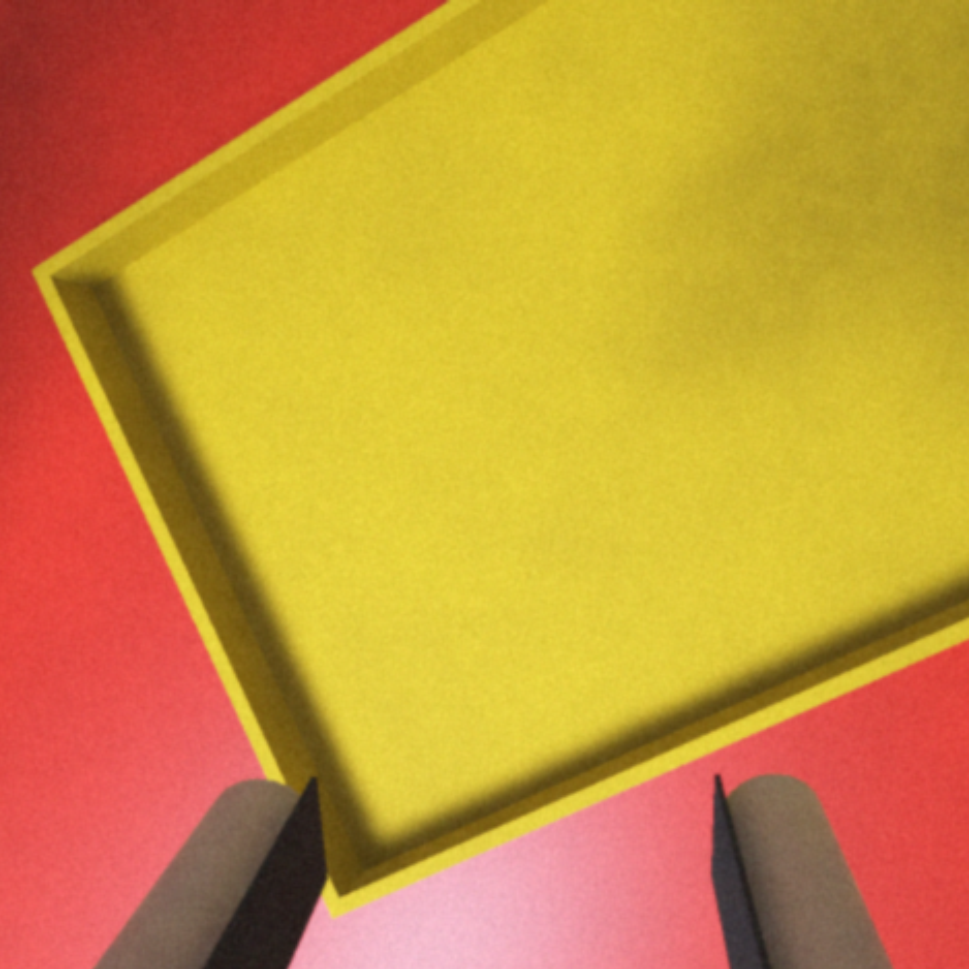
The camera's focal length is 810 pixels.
Q1. Which side would I find point 298,300 on relative to my fingers, left or right?
A1. left

Q2. is the tray at 666,379 more right than the gripper fingers
A2. Yes.

Q3. how far ahead along the gripper direction is the tray at 666,379
(Unit: centimeters) Leave out the unit.
A3. 11.4

Q4. Operator question: how far should I jog the arm left/right and up/down to center on point 207,511 in centimeters? Leave out the unit. Count right and down as positive.
A4. -9.7, -0.5

Q5. What is the distance that the fingertips are from point 806,389 in centimeters? Leave out the unit.
A5. 13.0

Q6. Based on the wrist camera, what up or down move of the end effector aligns it with the tray at 666,379 in centimeters? Leave out the unit. Use signs: + is down.
A6. -4.3

